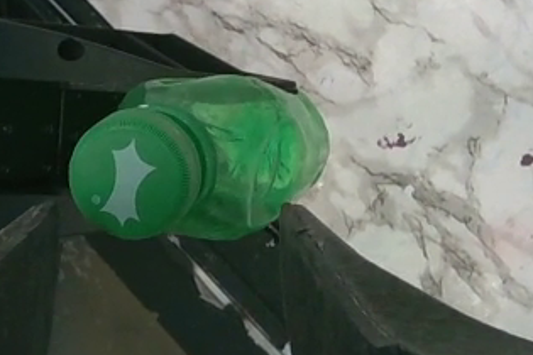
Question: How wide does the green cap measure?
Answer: 30 mm wide.

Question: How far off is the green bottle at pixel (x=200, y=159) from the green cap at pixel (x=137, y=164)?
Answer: They're about 18 mm apart.

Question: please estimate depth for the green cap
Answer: That's 152 mm.

